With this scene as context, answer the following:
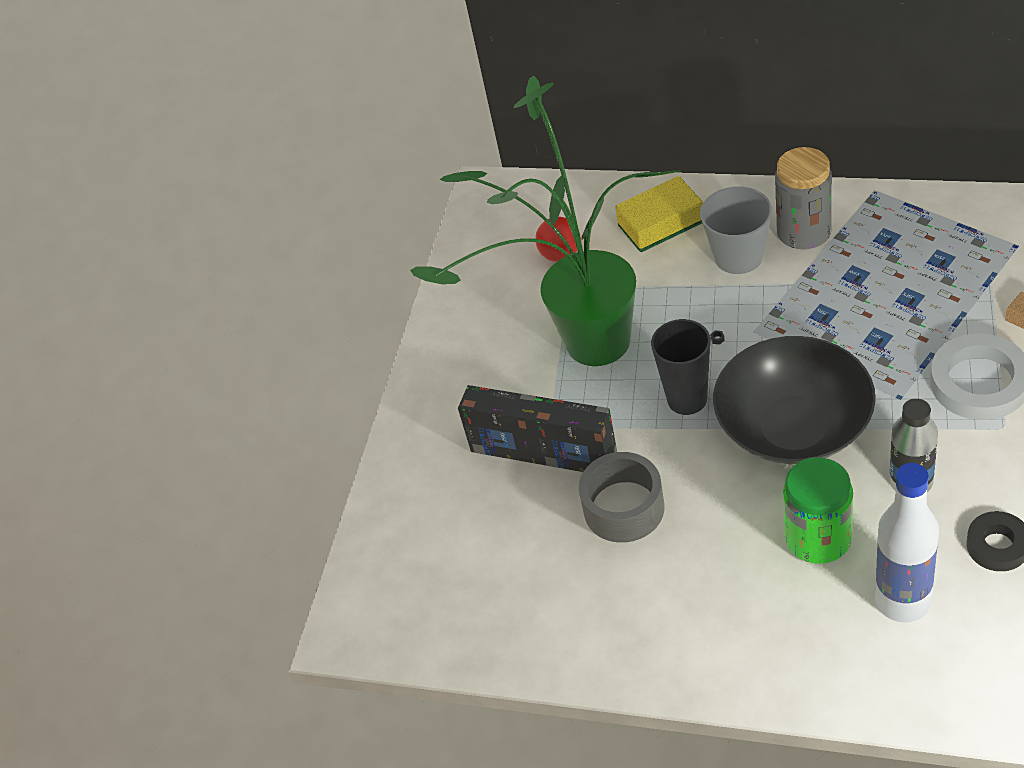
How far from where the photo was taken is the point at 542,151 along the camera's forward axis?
241.0 cm

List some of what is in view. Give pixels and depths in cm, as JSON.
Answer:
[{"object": "jar", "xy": [803, 198], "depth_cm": 190.4}, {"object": "bowl", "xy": [794, 399], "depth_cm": 182.4}]

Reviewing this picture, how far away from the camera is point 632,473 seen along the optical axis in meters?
1.774

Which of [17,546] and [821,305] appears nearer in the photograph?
[821,305]

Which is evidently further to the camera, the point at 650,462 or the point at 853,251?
the point at 853,251

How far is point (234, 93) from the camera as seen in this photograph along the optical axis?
3840 mm

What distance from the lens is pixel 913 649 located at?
1594mm

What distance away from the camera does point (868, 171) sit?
7.532ft

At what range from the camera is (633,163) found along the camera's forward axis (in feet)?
7.835

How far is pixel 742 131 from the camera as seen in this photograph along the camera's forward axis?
7.504ft

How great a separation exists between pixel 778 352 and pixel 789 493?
0.268 meters

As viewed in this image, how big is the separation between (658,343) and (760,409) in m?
0.151

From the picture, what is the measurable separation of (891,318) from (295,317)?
170.6 centimetres

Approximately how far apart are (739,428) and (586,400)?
0.202 m

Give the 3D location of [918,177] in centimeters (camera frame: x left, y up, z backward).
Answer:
(-62.0, 31.5, -228.4)

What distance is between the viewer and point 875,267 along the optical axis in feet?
6.373

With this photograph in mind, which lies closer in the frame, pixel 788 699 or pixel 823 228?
pixel 788 699

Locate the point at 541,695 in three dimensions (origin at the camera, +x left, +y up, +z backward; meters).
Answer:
(-0.032, -0.339, -1.631)
